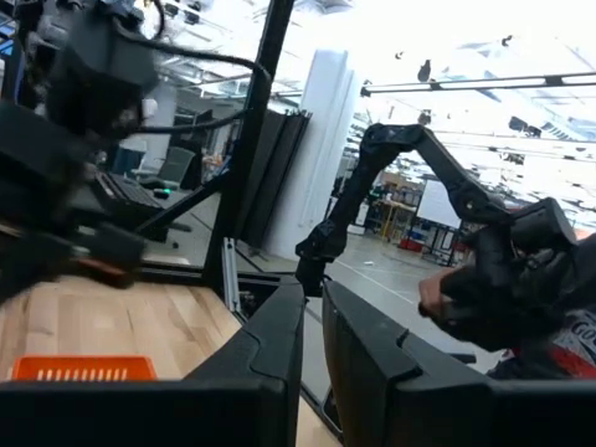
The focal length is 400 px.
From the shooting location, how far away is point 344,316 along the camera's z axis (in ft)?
0.274

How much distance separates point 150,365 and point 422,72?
455.8 centimetres

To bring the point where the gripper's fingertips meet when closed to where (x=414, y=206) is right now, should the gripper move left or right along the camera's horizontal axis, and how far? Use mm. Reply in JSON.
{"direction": "right", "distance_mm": 1222}

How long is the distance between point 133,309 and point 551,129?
446.0 cm

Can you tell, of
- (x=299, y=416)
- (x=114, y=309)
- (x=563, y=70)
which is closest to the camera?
(x=299, y=416)

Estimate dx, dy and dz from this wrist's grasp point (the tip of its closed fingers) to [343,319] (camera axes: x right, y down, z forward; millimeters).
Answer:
(5, 0, -27)

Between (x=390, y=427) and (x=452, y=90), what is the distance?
4.676 metres

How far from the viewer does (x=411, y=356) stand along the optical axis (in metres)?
0.066

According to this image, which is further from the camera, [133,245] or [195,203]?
[195,203]

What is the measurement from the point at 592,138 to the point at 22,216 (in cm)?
468.5

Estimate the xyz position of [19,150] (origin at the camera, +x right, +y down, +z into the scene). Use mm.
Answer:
(-159, -41, 219)

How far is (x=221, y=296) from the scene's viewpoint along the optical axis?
0.663 meters

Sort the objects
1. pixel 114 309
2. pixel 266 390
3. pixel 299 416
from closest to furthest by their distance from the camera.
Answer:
1. pixel 266 390
2. pixel 299 416
3. pixel 114 309

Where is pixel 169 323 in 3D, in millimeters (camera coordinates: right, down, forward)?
(-172, 133, 526)

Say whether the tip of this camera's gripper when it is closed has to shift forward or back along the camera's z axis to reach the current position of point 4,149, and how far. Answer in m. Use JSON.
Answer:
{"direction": "forward", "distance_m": 0.106}

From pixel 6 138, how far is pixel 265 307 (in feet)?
0.706

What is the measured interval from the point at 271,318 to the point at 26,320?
47.2 cm

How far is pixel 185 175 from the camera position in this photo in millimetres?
2715

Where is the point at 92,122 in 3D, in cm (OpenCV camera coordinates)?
(-12.8, -6.3, 24.3)

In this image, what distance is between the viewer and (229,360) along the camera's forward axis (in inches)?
2.49

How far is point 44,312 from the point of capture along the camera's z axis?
0.463 m

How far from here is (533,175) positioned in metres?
4.041

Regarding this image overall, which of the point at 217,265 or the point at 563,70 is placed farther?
the point at 563,70

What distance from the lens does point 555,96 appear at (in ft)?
12.863

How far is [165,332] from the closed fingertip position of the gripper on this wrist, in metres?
0.445

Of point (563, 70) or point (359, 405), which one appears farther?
point (563, 70)

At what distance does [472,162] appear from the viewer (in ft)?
14.007
